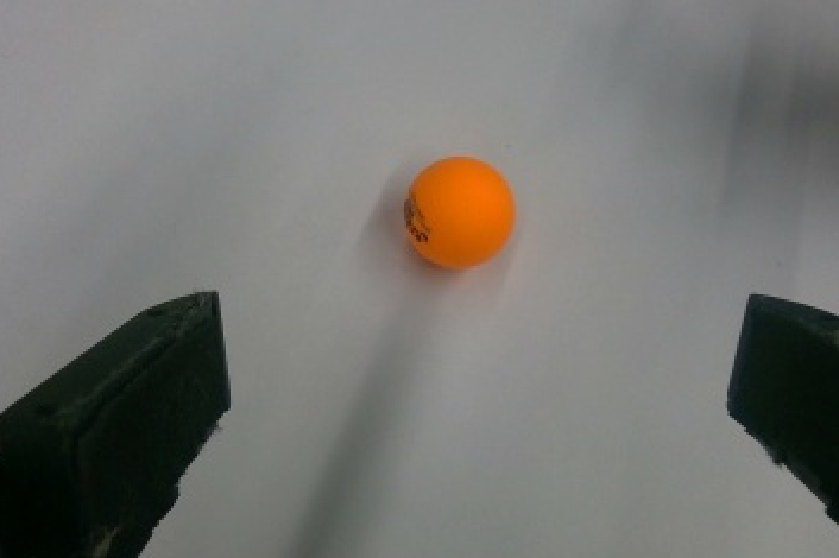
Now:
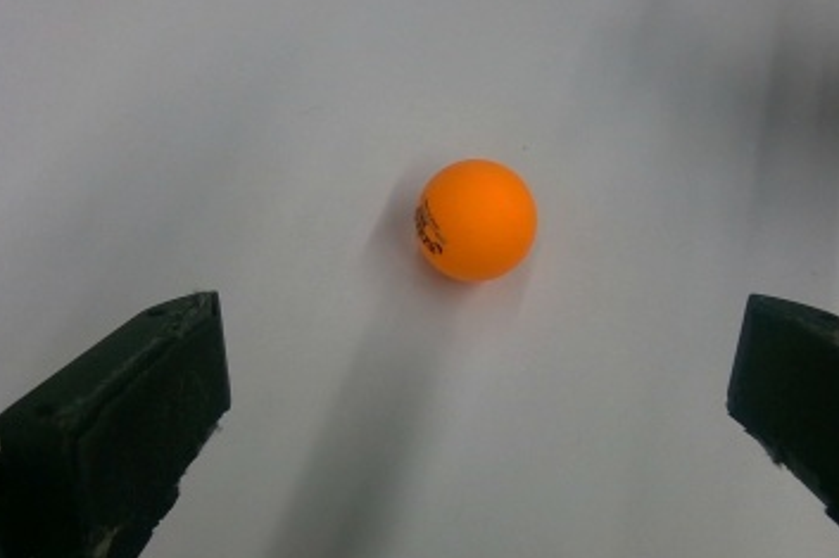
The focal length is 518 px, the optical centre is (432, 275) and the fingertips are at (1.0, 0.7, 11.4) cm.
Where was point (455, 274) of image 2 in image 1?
[440, 261]
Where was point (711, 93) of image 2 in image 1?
[686, 95]
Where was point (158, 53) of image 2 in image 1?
[165, 56]
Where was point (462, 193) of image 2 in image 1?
[446, 187]
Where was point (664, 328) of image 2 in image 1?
[639, 315]
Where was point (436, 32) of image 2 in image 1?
[426, 36]
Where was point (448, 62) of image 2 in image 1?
[436, 66]
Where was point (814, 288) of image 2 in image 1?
[779, 278]
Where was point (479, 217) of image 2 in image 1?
[462, 209]
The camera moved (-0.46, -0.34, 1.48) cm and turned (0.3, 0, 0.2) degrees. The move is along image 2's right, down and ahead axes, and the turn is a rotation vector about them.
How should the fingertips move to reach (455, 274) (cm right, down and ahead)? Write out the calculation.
Same point in image 1: (440, 261)
Lens distortion: small
With the camera's turn undone = (440, 261) rotated by (-0.3, 0, -0.2) degrees = (440, 264)
Disparity in x = 440 - 455 = -15 px
Pixels from centre = 440 - 432 = 8 px
Depth = (focal length × move right - pixels from centre × move ahead) / disparity = (518 × (-0.46) - 8 × 1.48) / (-15) = (-238.28 - 11.84) / (-15) = -250.12 / (-15) = 16.7 cm
Right of the camera = (x - centre x) × depth / focal length = (455 - 432) × 16.7 / 518 = 0.7 cm
Down from the camera = (y - centre y) × depth / focal length = (274 - 275) × 16.7 / 518 = 0.0 cm
Offset = (right, down, depth) - fingertips = (0.7, 0.0, 16.7) - (1.0, 0.7, 11.4) = (-0.3, -0.7, 5.3) cm
Between the fingers? no
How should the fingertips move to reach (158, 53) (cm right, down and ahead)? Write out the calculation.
Same point in image 1: (165, 56)
Lens distortion: small
With the camera's turn undone = (165, 56) rotated by (-0.3, 0, -0.2) degrees = (165, 60)
Disparity in x = 165 - 158 = 7 px, too small to triangulate
Depth by eye ≈ 20.4 cm
Right of the camera ≈ -10.9 cm
Down from the camera ≈ -8.9 cm
Offset = (right, down, depth) - fingertips = (-10.9, -8.9, 20.4) - (1.0, 0.7, 11.4) = (-11.9, -9.6, 9.0) cm
Between the fingers? no
